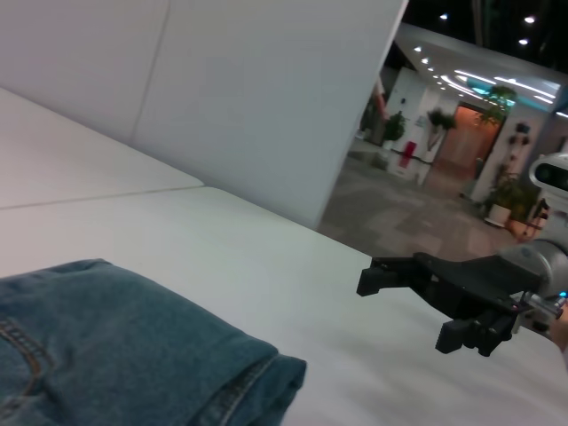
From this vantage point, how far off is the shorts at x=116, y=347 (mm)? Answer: 318
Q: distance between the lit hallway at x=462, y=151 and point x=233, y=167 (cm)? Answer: 505.1
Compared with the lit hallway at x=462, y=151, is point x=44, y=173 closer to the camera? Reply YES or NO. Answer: YES
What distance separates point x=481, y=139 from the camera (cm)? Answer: 550.5
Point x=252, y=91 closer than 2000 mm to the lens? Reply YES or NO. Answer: YES
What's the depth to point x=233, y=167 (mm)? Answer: 943
